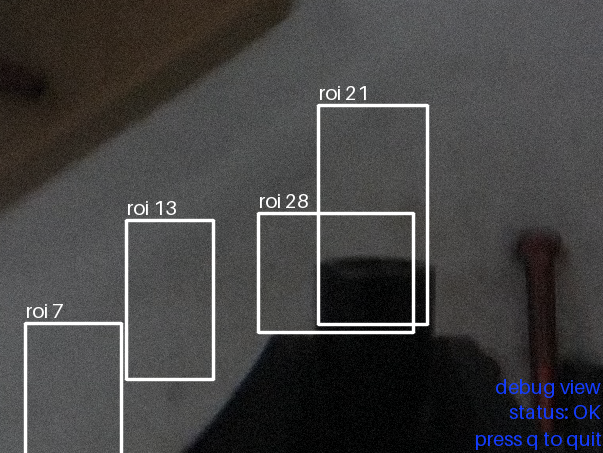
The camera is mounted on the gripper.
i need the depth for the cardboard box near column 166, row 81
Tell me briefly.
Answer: About 268 millimetres from the camera.
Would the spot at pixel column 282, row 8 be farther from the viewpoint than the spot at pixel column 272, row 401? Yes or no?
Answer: yes
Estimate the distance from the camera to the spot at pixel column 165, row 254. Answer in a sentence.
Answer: The spot at pixel column 165, row 254 sits about 283 millimetres away.
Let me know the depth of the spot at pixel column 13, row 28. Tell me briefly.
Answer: 289 millimetres or so.
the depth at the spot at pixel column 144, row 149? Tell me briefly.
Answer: 287 millimetres.
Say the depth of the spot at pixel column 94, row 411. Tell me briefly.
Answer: Its depth is about 276 millimetres.
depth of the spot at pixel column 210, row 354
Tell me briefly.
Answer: Looks like 279 millimetres.
